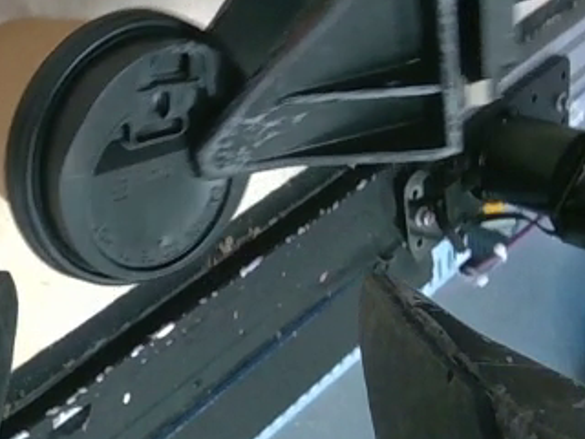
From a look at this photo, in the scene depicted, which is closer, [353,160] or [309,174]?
[353,160]

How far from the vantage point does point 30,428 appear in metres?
0.37

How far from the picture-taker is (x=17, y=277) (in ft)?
1.10

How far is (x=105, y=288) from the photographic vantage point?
0.38 m

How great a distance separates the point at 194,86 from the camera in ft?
0.78

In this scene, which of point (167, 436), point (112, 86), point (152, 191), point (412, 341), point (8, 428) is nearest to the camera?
point (412, 341)

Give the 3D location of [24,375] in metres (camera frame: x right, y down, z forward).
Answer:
(-0.125, 0.073, 0.359)

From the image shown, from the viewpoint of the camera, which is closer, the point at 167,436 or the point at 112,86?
the point at 112,86

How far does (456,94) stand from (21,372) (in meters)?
0.23

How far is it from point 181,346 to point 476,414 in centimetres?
34.4

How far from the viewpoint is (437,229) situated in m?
0.56

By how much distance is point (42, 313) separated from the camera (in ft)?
1.16

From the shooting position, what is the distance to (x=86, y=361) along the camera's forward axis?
385 mm

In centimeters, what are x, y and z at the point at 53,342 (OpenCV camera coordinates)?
(-11.3, 5.8, 36.3)

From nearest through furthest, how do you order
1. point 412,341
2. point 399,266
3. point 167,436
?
point 412,341
point 167,436
point 399,266

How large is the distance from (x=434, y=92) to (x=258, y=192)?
0.20 metres

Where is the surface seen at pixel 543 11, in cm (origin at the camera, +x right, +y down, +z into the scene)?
(17.9, -15.0, 59.1)

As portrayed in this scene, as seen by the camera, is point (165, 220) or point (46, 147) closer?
point (46, 147)

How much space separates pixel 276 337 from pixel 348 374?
0.09 meters

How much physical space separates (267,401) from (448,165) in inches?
7.75

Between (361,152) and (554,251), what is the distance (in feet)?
1.70

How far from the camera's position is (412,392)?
0.12m

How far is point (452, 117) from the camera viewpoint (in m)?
0.25
